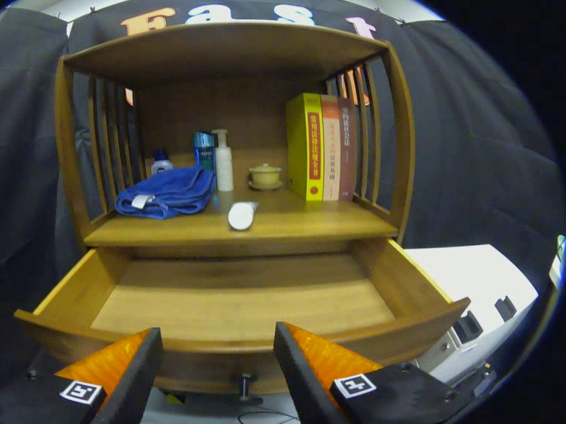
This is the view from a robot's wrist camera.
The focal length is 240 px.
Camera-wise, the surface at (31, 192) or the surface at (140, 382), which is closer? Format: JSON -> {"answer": "surface at (140, 382)"}
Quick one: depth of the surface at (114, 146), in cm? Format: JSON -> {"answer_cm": 44.6}
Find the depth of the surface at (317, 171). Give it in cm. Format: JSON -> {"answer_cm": 55.6}
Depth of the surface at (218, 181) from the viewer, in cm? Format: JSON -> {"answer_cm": 63.7}
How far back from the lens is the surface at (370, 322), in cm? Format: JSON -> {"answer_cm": 34.4}
